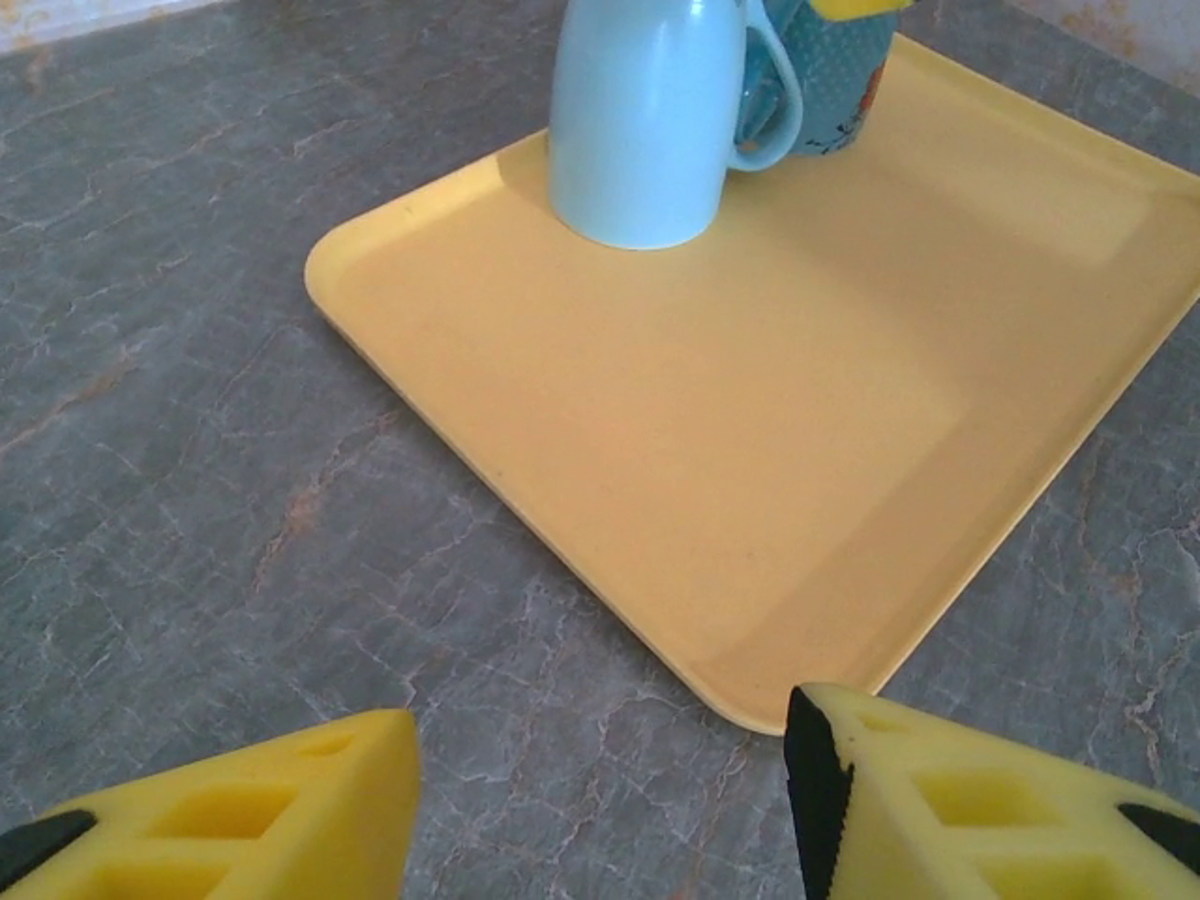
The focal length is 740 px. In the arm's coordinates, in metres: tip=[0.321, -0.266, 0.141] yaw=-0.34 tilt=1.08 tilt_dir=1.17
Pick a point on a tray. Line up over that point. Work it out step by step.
Tray: at (777, 426)
Spot straight below the gripper: (557, 858)
Error right in the image ≈ 0.079 m
Error up in the image ≈ 0.146 m
Image right, in the arm's axes = (cos(yaw), sin(yaw)) = (cos(-0.34), sin(-0.34)) = (0.943, -0.333)
Image up, in the arm's axes = (-sin(yaw), cos(yaw)) = (0.333, 0.943)
Move = error right × image right + error up × image up = 0.079 × (0.943, -0.333) + 0.146 × (0.333, 0.943) = (0.123, 0.111) m
Goal = tip + move = (0.321, -0.266) + (0.123, 0.111) = (0.444, -0.155) m
Length of the move = √(0.123² + 0.111²) = 0.166 m
Lined up before the move (within 0.02 m)? 0.166 ≥ 0.02, so no
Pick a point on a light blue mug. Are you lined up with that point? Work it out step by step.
Light blue mug: at (647, 70)
Spot straight below the gripper: (557, 858)
Error right in the image ≈ 0.022 m
Error up in the image ≈ 0.243 m
Image right, in the arm's axes = (cos(yaw), sin(yaw)) = (cos(-0.34), sin(-0.34)) = (0.943, -0.333)
Image up, in the arm's axes = (-sin(yaw), cos(yaw)) = (0.333, 0.943)
Move = error right × image right + error up × image up = 0.022 × (0.943, -0.333) + 0.243 × (0.333, 0.943) = (0.102, 0.222) m
Goal = tip + move = (0.321, -0.266) + (0.102, 0.222) = (0.423, -0.044) m
Length of the move = √(0.102² + 0.222²) = 0.244 m
Lined up (within 0.02 m)? 0.244 ≥ 0.02, so no
